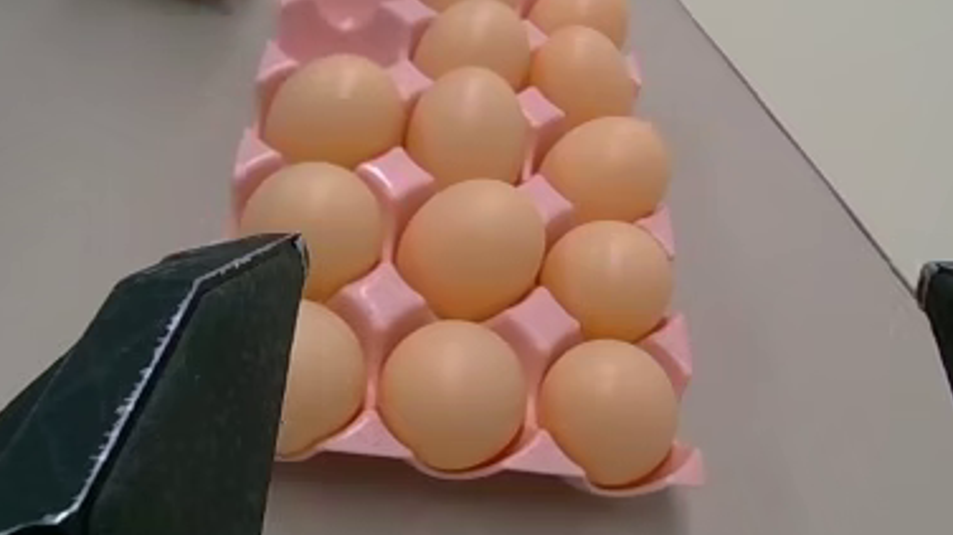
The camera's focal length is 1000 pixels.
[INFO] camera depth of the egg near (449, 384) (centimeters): 25.2
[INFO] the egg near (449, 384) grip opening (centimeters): 3.7
